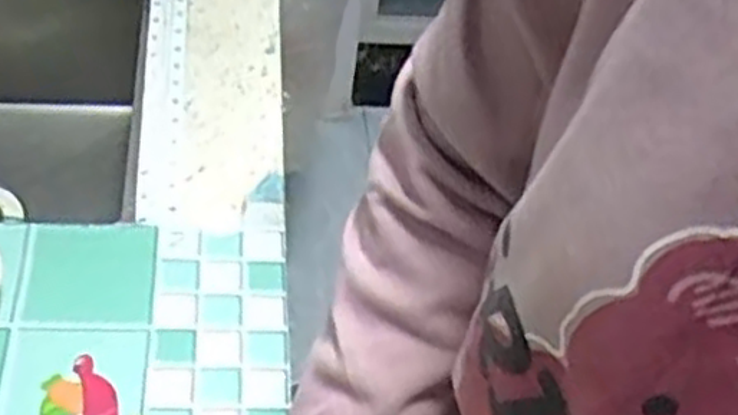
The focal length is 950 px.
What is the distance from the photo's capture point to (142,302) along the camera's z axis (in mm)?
711

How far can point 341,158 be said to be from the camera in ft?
6.676

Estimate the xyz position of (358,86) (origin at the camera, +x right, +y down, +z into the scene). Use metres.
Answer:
(-0.026, -0.259, 2.080)

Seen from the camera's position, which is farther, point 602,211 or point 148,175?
point 148,175

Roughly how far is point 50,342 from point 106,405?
73 millimetres

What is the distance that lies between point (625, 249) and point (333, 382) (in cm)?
22.0

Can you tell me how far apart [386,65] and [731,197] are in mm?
2002

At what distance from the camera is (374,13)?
2053mm

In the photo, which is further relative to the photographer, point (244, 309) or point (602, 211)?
point (244, 309)

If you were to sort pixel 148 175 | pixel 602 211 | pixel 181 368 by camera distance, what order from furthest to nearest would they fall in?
pixel 148 175
pixel 181 368
pixel 602 211

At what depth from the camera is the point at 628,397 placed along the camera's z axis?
0.238 m

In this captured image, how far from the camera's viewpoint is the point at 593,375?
0.248 meters

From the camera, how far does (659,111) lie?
230 mm

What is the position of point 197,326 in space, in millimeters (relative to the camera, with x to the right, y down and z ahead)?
(-130, 90, 709)

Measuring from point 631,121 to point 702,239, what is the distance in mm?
35

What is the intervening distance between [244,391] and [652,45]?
0.498 meters

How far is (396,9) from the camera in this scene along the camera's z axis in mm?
2165

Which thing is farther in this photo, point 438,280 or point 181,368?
point 181,368

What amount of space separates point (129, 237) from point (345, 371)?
1.239ft

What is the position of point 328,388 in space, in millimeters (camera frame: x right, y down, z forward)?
(-19, 82, 427)

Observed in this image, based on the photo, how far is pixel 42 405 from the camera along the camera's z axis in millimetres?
647

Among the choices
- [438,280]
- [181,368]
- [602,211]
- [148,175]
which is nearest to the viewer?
[602,211]

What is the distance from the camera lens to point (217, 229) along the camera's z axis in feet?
2.540
